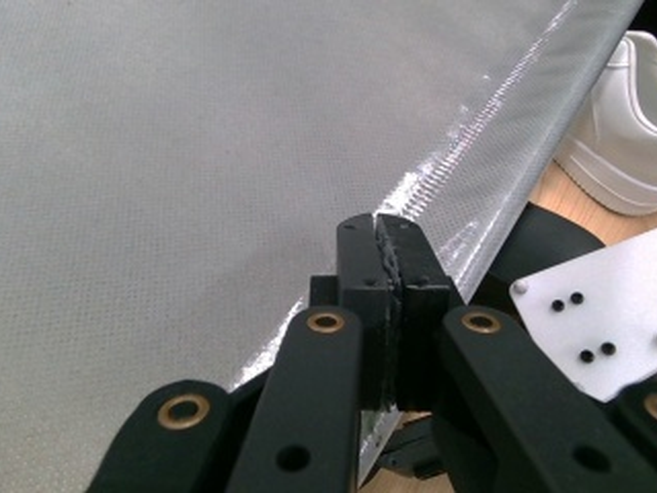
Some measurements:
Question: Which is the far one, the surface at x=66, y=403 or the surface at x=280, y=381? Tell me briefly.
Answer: The farther one is the surface at x=66, y=403.

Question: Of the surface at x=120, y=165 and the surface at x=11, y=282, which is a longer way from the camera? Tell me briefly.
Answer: The surface at x=120, y=165 sits farther back.

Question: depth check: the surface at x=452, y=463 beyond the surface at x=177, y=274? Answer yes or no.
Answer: no

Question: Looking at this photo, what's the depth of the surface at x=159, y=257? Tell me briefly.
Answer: 0.137m.

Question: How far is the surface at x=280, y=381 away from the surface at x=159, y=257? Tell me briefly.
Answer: It comes to 0.088m.

